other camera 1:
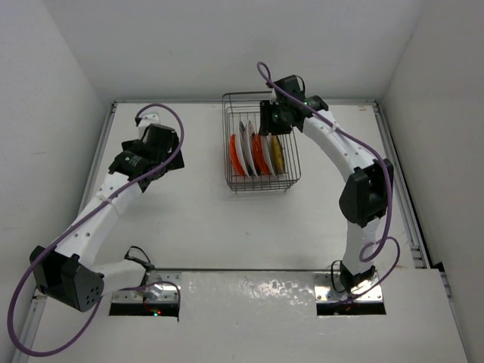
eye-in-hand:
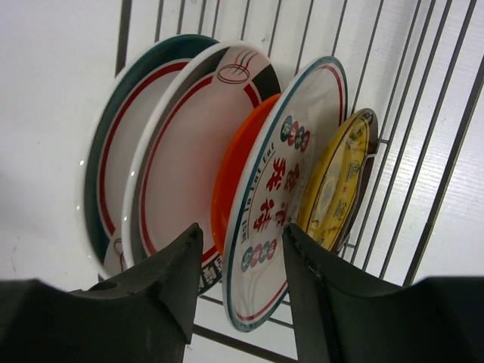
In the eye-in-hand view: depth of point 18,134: 15.5 inches.
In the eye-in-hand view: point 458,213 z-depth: 11.5 inches.
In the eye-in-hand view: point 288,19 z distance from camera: 11.7 inches.
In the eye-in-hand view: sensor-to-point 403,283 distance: 12.5 inches.
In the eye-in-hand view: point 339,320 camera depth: 2.5 inches.
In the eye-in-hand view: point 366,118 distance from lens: 9.3 inches.
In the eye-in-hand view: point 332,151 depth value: 7.6 inches.
